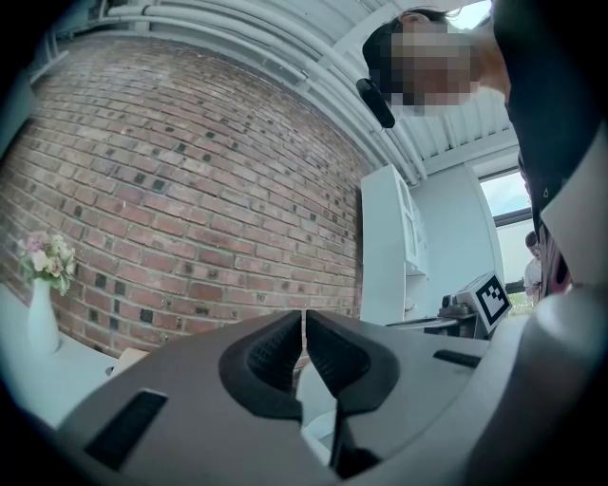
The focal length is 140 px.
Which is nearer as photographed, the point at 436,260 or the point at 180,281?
the point at 180,281

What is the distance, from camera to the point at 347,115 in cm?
110.0

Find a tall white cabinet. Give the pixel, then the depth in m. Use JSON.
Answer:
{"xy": [386, 248], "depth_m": 0.780}

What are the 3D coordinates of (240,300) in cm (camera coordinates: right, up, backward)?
(-23.0, -21.7, -47.8)

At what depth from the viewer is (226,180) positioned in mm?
514

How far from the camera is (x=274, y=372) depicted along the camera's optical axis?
6.6 cm

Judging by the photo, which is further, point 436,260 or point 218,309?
point 436,260

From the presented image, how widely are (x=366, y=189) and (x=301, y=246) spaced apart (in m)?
0.723

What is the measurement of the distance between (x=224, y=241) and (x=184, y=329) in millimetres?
335

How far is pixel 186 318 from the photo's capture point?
1.171ft

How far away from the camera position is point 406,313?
3.540 feet

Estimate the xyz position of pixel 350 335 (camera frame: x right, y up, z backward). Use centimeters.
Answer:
(2.3, -4.8, -6.4)

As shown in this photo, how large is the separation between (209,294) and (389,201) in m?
1.058

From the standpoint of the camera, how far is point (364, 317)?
0.758 meters

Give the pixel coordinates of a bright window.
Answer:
(503, 205)

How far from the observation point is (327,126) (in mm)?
1094

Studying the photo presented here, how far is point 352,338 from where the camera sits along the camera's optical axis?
0.061 m

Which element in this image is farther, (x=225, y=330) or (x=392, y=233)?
(x=392, y=233)

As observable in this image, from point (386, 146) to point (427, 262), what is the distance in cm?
141.2
